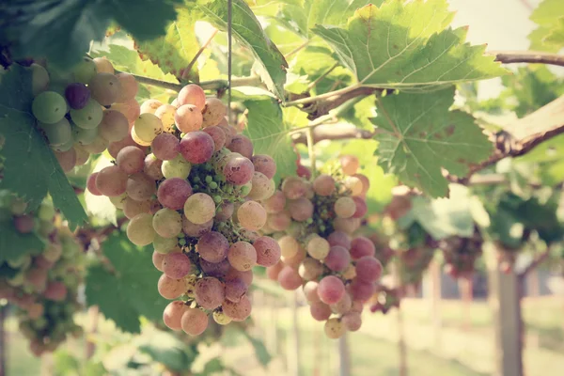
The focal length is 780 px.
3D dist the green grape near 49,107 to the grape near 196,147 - 0.082 meters
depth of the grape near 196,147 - 0.440 meters
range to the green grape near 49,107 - 0.421 meters
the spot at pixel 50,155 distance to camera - 0.437 meters
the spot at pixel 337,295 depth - 0.555 meters
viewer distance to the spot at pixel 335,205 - 0.611 meters
